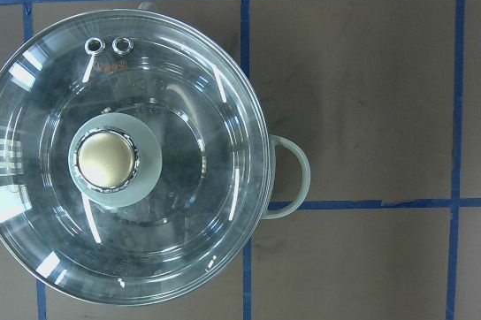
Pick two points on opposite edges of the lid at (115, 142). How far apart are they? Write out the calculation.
Real span: about 23.9 cm
Edges: (56, 24), (189, 290)
Span in the image = sqrt((189 - 56)^2 + (290 - 24)^2) = 297 px
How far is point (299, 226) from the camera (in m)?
0.47
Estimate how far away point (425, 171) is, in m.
0.46
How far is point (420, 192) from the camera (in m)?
0.46
